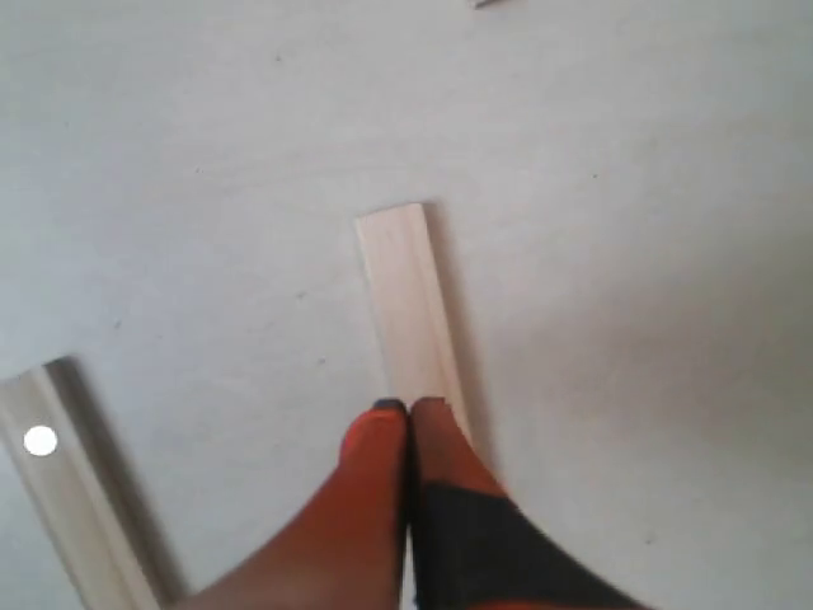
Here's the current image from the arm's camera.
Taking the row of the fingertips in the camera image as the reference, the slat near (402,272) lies above it.
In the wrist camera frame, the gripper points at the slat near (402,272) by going up.
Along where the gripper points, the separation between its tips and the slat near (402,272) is 5.4 centimeters.
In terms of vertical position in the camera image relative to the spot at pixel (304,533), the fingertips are further up.
